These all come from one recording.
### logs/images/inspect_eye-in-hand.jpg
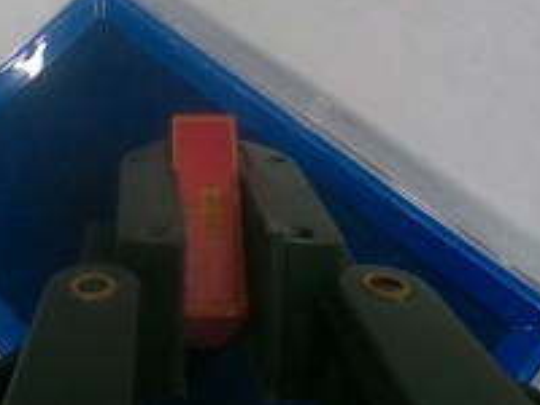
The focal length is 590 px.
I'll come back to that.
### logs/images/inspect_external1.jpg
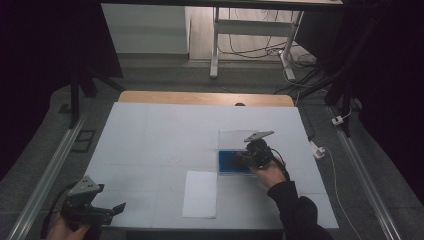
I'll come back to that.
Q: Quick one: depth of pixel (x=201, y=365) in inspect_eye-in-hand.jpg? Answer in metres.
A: 0.114
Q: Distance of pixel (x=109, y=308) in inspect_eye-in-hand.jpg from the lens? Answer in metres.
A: 0.066
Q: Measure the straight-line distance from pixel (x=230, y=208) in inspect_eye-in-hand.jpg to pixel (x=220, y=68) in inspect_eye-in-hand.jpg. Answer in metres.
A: 0.055
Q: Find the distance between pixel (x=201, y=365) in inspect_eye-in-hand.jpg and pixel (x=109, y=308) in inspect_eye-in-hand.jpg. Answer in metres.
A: 0.052
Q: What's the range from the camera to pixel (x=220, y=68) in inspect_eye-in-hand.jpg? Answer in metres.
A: 0.139
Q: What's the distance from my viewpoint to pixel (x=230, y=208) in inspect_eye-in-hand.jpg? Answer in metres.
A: 0.096
